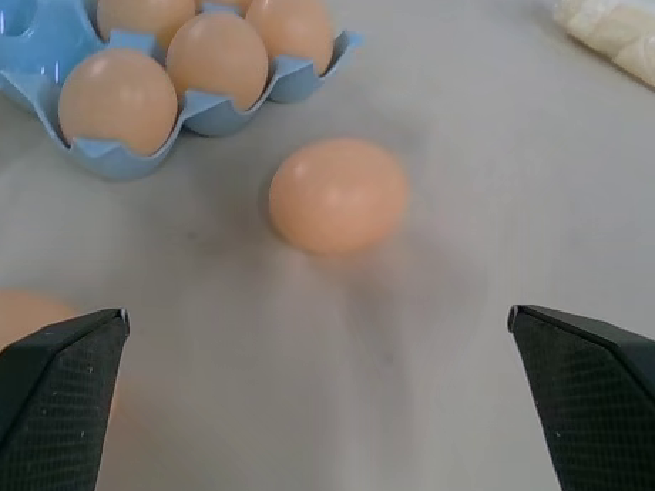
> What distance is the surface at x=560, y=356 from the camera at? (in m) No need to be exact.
0.09
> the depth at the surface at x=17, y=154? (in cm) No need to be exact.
23
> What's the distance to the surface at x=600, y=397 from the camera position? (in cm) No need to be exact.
8
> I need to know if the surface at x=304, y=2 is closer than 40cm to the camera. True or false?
true
